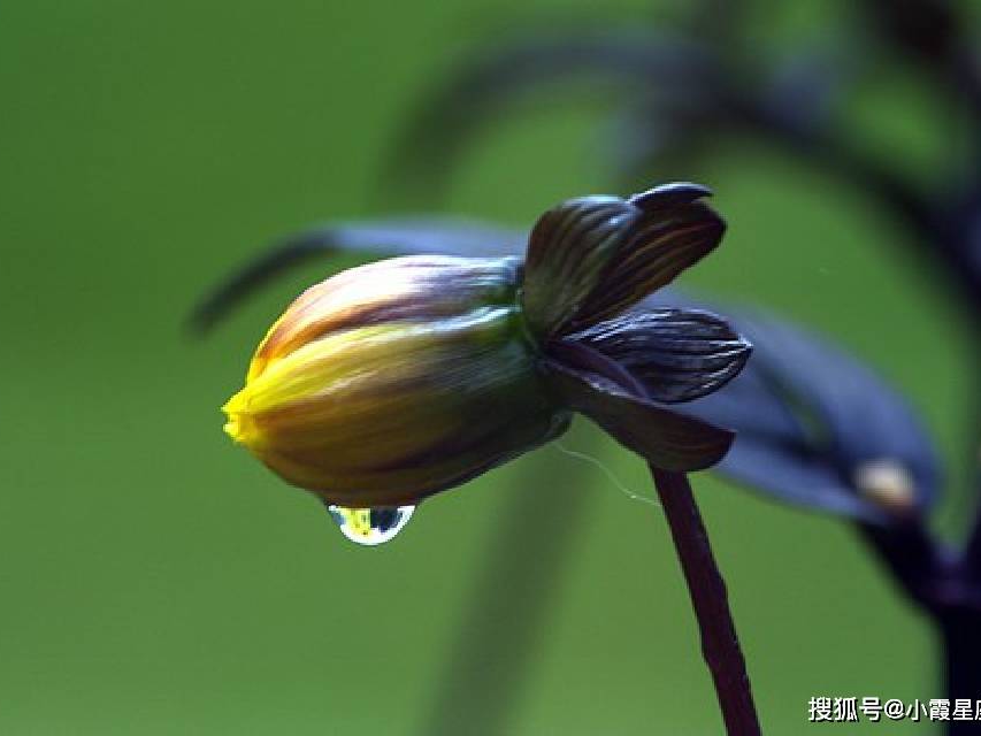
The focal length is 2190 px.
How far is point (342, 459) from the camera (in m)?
0.128
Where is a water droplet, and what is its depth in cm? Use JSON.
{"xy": [370, 522], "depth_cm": 13.8}
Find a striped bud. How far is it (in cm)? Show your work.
Position in the image: (396, 381)
Endpoints: (227, 428), (534, 344)
Size in pixels = √((534 - 227)² + (428 - 344)²) = 318 px
Physical size ≈ 1.9 cm
Depth = focal length · physical size / size in pixels = 2190 · 1.9 / 318 = 13.1 cm
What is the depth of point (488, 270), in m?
0.136
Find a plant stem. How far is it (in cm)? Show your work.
Position in the image: (709, 602)
Endpoints: (666, 470), (748, 734)
Size in pixels = √((748 - 666)² + (734 - 470)²) = 276 px
Physical size ≈ 1.6 cm
Depth = focal length · physical size / size in pixels = 2190 · 1.6 / 276 = 12.7 cm
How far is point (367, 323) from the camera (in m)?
0.130
